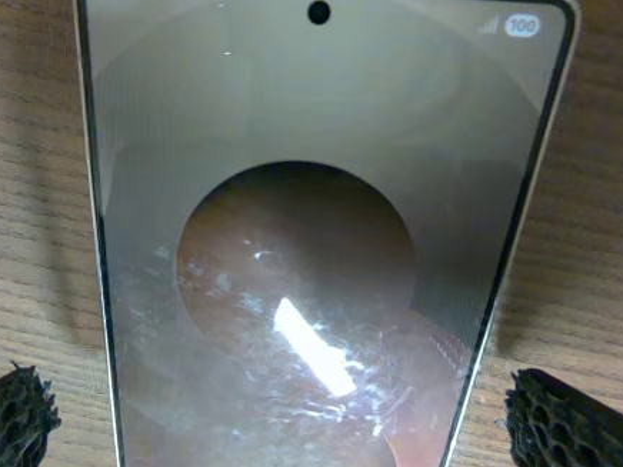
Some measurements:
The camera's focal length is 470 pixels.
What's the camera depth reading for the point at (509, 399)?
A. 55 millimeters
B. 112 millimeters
B.
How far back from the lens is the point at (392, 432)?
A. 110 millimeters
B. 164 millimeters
A.
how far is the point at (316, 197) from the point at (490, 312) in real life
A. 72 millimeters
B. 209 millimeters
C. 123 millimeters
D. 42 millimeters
D.
